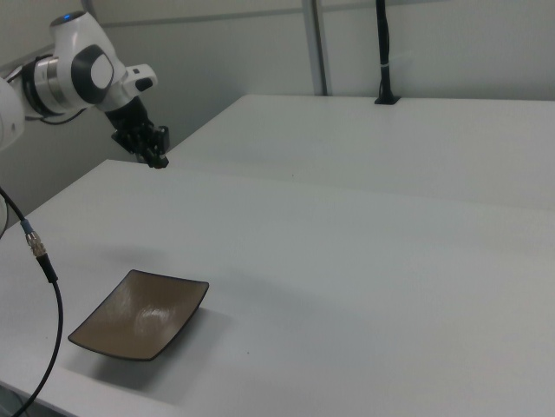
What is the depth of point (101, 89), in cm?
91.2
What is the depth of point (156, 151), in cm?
112.6
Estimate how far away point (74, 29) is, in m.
0.908
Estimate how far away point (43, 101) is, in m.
0.902
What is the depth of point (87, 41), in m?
0.920
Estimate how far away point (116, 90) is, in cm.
100.0
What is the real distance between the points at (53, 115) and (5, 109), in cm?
26.2
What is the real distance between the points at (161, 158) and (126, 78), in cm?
19.9
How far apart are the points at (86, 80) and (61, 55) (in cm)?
6.4
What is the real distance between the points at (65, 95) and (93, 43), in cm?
11.4
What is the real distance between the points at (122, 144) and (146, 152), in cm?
5.4
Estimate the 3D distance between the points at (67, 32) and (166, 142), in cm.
29.8
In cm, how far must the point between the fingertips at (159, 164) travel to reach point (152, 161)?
1.8
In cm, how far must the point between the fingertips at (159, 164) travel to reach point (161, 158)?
3.5
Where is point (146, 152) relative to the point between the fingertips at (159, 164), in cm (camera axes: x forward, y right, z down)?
-1.4, -2.4, -2.6
